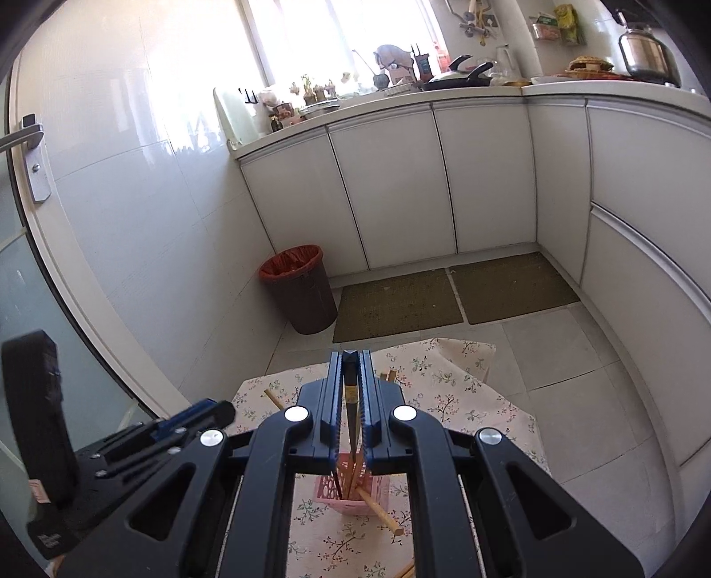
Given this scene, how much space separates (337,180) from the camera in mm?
1011

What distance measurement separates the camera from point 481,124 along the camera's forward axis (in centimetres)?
80.3

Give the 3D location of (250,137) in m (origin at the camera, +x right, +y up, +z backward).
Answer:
(-0.459, 0.720, -1.053)

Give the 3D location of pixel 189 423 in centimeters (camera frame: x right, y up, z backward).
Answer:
(-10.4, -8.3, -14.0)

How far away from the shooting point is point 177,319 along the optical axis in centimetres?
63.0

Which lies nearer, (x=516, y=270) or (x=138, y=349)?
(x=138, y=349)

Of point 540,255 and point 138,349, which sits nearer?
point 138,349

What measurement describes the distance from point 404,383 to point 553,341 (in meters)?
0.608

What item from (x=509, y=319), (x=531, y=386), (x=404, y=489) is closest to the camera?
(x=404, y=489)

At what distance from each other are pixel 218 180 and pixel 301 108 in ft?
2.599

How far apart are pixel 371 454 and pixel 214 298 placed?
2.793 ft

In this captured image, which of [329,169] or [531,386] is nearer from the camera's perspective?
[531,386]

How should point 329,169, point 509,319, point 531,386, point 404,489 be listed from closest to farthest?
point 404,489, point 531,386, point 509,319, point 329,169

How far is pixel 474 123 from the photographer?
0.805 meters

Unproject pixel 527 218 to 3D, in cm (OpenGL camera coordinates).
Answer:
(77.5, 33.4, -98.9)

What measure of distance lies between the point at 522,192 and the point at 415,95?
1.929 feet

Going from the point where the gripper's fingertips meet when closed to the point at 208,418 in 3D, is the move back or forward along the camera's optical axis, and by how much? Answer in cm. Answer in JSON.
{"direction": "forward", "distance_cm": 2.1}

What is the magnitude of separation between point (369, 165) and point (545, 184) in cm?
71.7

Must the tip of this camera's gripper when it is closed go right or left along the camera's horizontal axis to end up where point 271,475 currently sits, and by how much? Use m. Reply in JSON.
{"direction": "left", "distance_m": 0.019}

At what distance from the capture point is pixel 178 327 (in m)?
0.629

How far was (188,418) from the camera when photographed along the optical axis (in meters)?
0.156

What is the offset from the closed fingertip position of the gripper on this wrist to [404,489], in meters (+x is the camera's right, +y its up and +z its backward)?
(0.078, -0.250, -0.193)

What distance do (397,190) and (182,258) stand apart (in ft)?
2.636

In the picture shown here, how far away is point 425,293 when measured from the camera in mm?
1116

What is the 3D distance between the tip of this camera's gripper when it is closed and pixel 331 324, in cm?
100.5

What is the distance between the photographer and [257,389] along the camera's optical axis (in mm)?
570

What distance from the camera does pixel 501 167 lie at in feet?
2.906
